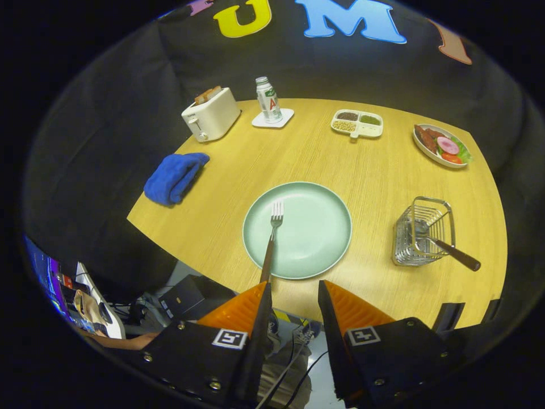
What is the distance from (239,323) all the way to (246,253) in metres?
0.267

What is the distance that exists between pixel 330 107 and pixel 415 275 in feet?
2.311

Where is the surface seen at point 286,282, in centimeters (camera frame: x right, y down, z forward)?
(2.2, 15.3, 29.5)

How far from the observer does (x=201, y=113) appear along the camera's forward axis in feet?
1.660

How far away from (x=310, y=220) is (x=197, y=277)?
0.725 metres

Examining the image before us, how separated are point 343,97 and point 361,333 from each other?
0.831m

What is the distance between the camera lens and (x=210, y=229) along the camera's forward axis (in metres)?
0.401

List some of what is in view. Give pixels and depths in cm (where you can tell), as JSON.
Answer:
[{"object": "holder", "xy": [425, 233], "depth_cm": 24.8}, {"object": "fork", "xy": [272, 242], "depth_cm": 32.0}, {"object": "plate", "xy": [319, 226], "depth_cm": 33.6}, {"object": "spoon", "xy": [448, 247]}, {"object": "toaster", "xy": [210, 113], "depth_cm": 52.4}, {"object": "divided tray", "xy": [357, 124], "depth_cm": 48.2}]

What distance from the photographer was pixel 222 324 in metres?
0.081

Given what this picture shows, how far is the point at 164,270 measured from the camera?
1030mm

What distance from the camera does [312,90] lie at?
0.631m

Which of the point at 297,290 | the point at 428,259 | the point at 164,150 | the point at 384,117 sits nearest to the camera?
the point at 428,259

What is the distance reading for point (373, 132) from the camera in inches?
17.89

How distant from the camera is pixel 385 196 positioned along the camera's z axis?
0.341m

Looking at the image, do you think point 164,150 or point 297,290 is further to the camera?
point 164,150

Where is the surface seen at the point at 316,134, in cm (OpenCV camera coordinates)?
(12.8, -24.5, 51.6)

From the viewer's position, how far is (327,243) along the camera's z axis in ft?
1.025

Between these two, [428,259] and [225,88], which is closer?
[428,259]
